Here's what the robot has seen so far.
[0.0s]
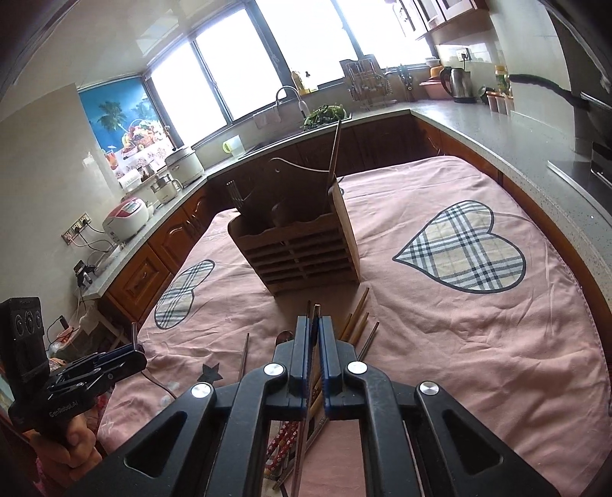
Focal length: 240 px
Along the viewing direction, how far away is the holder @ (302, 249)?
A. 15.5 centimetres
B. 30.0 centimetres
B. 30.0 centimetres
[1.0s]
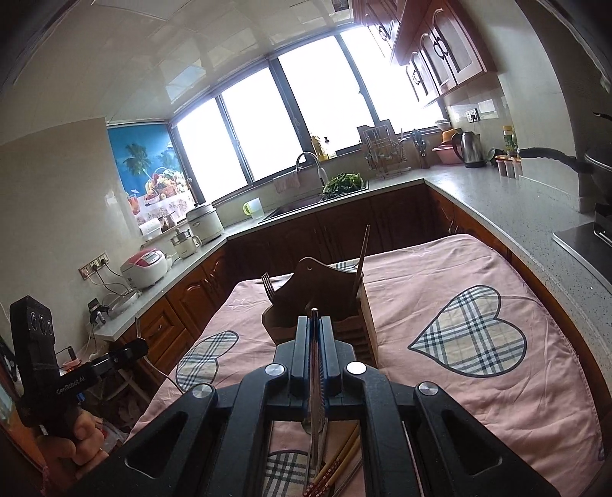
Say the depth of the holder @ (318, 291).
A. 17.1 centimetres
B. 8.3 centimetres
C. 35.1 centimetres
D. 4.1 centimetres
C. 35.1 centimetres
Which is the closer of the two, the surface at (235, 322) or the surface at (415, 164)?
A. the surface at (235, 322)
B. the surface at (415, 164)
A. the surface at (235, 322)
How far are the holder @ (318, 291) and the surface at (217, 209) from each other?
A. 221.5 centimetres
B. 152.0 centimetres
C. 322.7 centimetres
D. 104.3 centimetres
A. 221.5 centimetres
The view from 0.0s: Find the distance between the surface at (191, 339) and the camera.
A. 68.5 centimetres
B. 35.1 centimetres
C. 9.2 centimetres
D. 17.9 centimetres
B. 35.1 centimetres
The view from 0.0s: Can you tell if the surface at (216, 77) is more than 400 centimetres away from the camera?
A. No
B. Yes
A. No
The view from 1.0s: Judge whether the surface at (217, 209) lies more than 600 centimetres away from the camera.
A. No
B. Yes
A. No
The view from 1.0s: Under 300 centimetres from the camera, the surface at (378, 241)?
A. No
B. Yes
B. Yes
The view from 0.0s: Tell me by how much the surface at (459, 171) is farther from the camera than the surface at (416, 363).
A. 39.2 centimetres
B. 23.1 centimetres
B. 23.1 centimetres
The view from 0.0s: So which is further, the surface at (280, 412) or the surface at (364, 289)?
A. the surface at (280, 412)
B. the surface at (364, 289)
B. the surface at (364, 289)
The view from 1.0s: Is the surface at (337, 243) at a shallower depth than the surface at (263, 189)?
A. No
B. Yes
B. Yes
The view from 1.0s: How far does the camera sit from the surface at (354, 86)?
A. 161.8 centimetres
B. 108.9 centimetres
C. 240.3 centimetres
A. 161.8 centimetres
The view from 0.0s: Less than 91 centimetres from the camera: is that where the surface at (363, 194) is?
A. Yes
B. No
A. Yes
